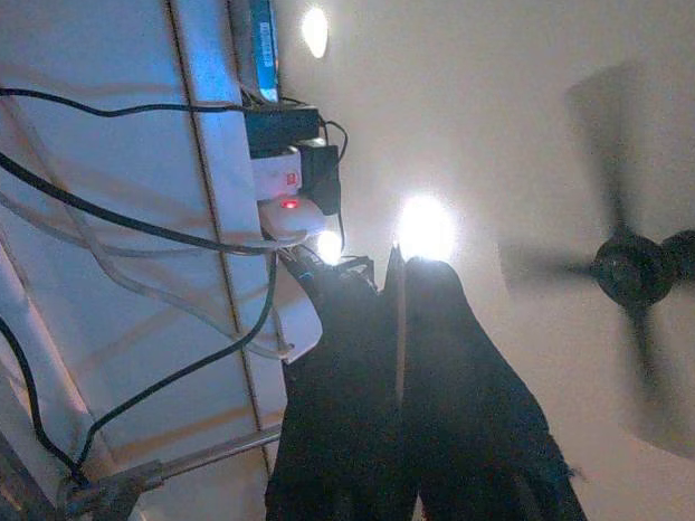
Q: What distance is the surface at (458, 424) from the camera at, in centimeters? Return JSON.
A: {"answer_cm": 6.0}
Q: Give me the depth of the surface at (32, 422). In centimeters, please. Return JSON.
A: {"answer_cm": 40.7}
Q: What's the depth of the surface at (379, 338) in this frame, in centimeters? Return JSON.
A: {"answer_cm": 7.3}
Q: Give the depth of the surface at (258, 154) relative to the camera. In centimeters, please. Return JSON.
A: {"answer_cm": 40.5}
